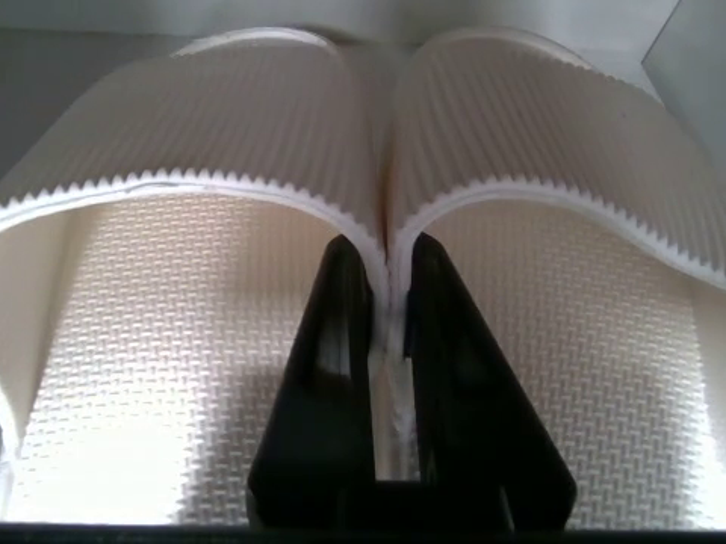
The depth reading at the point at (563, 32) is 0.235 m.
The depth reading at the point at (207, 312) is 0.139 m.
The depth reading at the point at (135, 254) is 0.143 m.
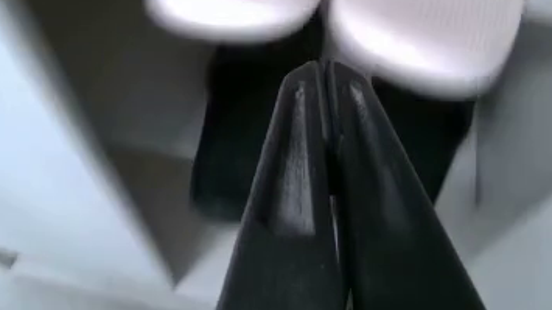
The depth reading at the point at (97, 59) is 0.475 m.
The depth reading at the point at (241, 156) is 0.417 m.
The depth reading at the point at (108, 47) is 0.479 m.
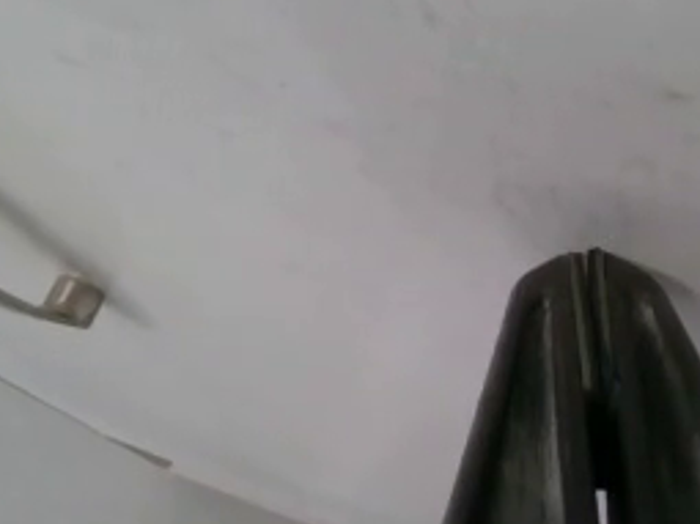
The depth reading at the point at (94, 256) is 0.239 m.
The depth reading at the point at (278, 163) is 0.149 m.
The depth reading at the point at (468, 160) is 0.124 m.
